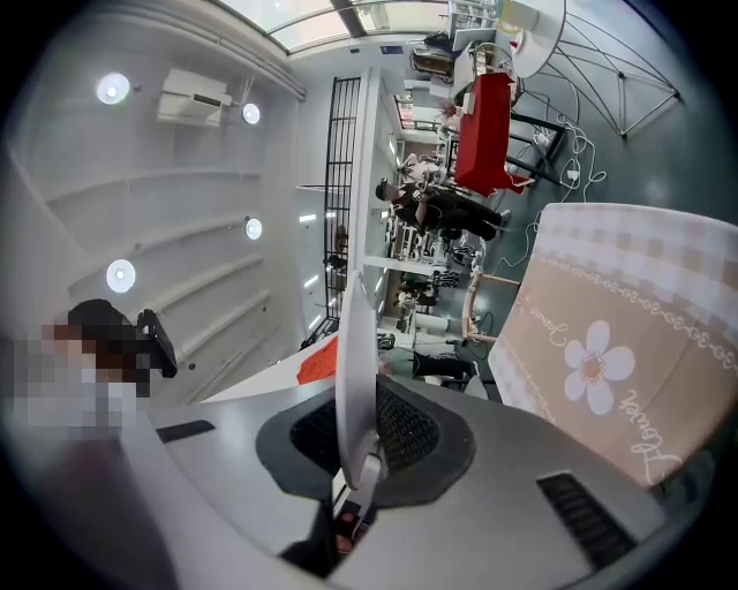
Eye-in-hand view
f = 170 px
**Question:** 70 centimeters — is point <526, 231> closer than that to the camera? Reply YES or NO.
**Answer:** NO

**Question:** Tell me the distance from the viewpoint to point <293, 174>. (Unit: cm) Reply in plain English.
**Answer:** Measured from the camera, point <293, 174> is 477 centimeters away.

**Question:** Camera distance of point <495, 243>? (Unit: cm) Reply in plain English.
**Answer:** Point <495, 243> sits 192 centimeters from the camera.

